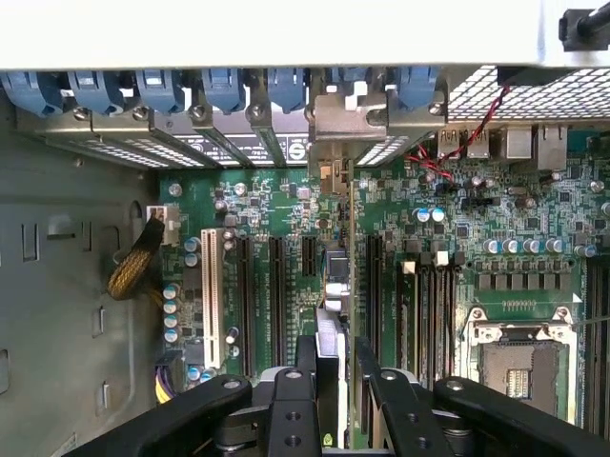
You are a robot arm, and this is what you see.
**Is pixel (537, 398) nearer than 50 centimeters to the camera or not? Reply YES or NO.**
YES

**Estimate the distance that separates pixel (537, 398) and pixel (309, 95).**
About 24.5 centimeters.

**If you stretched a string from pixel (363, 209) straight to pixel (338, 80), how long would it be?**
Just about 12.3 centimeters.

